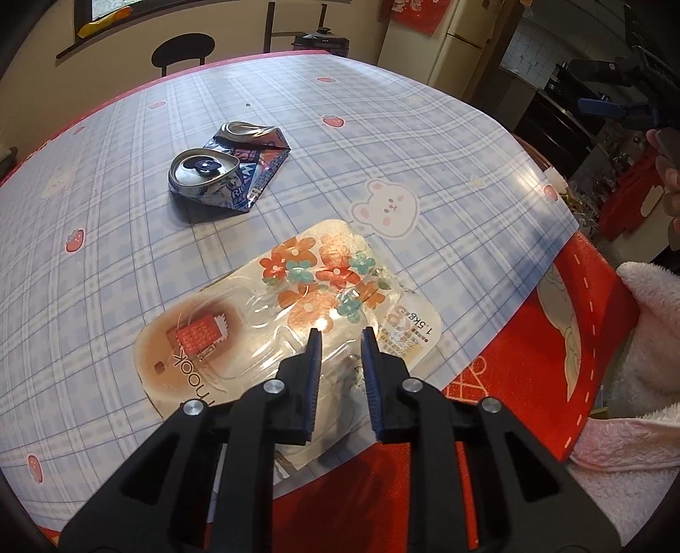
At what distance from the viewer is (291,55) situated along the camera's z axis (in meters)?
0.41

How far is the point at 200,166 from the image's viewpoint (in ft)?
0.51

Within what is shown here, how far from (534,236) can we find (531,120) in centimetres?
322.4

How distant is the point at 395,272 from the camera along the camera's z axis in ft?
0.57

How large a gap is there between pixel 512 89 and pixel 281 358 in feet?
11.56

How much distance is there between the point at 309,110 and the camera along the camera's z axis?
272mm

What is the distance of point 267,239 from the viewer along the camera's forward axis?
0.560 ft

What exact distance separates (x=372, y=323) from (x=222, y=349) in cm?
8.4

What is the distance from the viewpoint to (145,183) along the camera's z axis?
7.01 inches

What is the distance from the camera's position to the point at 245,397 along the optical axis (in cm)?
6.9

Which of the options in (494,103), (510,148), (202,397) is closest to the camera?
(202,397)

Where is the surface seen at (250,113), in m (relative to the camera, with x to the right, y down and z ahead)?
(-0.106, -0.187, 0.254)

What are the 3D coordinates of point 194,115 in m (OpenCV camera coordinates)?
(-0.180, -0.193, 0.243)

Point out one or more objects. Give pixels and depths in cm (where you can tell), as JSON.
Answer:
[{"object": "checked tablecloth", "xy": [425, 141], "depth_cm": 27.9}, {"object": "flat hook package", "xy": [298, 306], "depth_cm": 14.3}, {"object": "pink fleece sleeve", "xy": [638, 340]}, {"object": "crushed blue drink can", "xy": [225, 170], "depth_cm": 16.0}]

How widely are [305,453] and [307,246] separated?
123 mm

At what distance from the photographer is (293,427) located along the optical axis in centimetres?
6.3

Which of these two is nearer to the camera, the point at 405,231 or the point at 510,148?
the point at 405,231

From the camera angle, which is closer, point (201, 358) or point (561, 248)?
point (201, 358)
